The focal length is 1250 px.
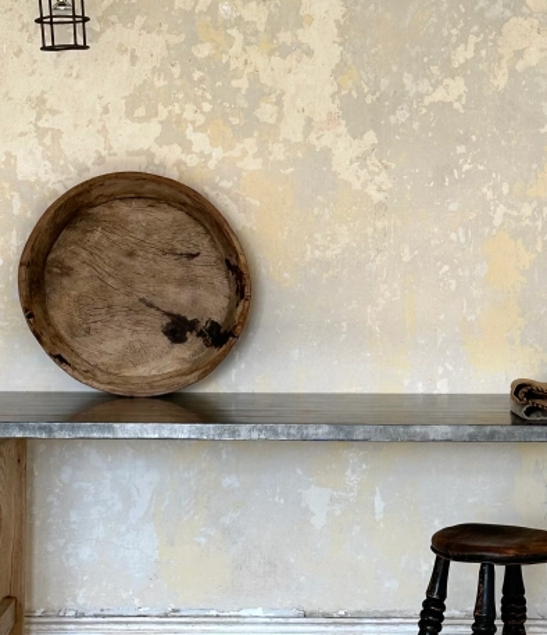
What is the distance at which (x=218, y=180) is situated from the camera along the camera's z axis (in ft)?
13.6

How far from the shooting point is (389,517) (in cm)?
422

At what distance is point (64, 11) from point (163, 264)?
0.89m

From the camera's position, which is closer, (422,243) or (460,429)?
(460,429)

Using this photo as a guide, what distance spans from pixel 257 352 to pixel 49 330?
2.25 ft

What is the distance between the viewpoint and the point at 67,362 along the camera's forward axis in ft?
13.3

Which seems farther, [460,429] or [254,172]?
[254,172]

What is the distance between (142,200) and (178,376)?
1.98 ft

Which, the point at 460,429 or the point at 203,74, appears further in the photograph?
the point at 203,74

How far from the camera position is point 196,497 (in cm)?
425

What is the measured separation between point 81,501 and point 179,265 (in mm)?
871

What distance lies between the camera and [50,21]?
4.00 metres

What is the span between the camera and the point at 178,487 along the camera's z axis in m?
4.25

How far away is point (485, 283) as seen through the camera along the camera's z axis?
13.6 feet

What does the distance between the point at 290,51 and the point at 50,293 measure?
112 centimetres

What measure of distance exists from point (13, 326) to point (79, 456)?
49 centimetres

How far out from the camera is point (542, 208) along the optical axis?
4.11 m

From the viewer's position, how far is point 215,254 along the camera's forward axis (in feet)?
13.6

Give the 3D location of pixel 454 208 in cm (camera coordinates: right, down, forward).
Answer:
(60, -36, 412)

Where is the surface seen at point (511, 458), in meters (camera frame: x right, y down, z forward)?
(0.80, 0.47, 4.20)

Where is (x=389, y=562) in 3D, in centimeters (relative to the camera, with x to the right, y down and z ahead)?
(39, 82, 422)
